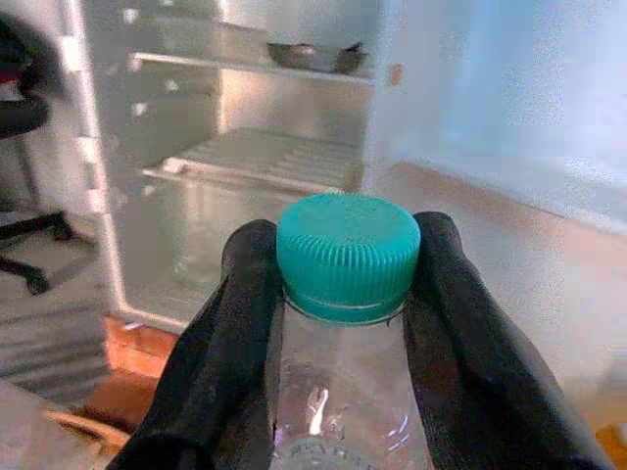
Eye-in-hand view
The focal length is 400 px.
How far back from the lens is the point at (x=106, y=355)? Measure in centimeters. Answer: 90.3 cm
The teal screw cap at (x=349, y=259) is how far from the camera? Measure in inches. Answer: 2.8 in
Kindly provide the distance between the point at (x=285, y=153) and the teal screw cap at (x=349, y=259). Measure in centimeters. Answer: 64.8 cm
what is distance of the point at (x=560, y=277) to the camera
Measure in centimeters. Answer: 27.0 cm
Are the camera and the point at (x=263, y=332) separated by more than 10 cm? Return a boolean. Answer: False
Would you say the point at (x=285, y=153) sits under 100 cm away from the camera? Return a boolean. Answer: True
